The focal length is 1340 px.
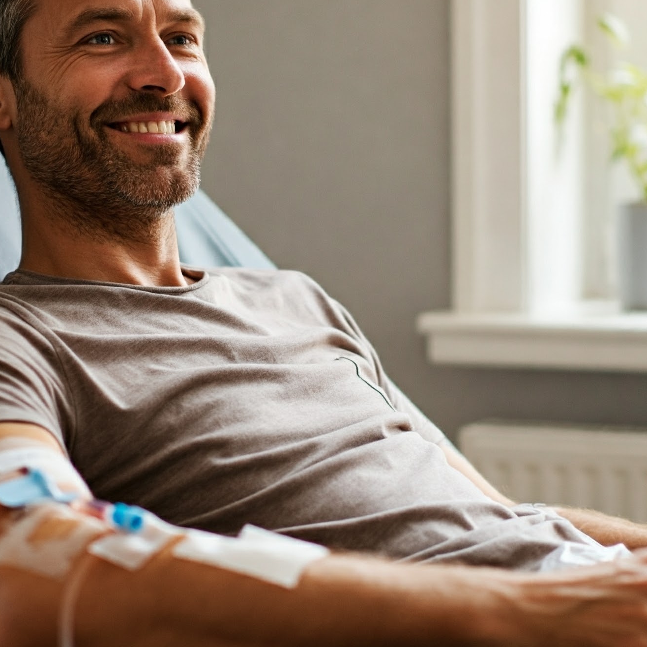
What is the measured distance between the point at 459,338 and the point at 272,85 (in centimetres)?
54

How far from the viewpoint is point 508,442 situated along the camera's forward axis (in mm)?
2124

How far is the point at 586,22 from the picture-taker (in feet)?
7.62

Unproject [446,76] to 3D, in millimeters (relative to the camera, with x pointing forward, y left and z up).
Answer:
(2187, -201, 404)

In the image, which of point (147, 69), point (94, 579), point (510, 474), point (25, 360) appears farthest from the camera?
point (510, 474)

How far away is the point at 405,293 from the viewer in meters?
2.25

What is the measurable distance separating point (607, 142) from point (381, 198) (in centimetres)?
43

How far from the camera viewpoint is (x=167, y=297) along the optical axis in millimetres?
1368

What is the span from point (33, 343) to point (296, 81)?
1.18 m

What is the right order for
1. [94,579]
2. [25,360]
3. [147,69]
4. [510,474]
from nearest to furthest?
[94,579], [25,360], [147,69], [510,474]

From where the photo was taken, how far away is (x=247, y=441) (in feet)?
4.02

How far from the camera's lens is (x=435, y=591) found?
93 cm

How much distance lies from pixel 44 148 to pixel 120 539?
1.98 ft

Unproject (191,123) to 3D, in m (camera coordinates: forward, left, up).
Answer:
(1.50, 0.15, 0.22)

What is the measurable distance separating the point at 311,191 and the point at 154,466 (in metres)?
1.16

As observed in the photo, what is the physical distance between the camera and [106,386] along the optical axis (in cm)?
121

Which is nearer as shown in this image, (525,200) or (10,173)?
(10,173)

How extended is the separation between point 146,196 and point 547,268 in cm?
100

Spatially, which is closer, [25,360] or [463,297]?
[25,360]

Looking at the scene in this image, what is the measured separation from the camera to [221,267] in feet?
5.39

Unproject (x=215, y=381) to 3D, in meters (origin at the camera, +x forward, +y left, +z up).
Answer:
(1.27, 0.10, -0.05)

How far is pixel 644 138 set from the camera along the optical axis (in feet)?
7.38
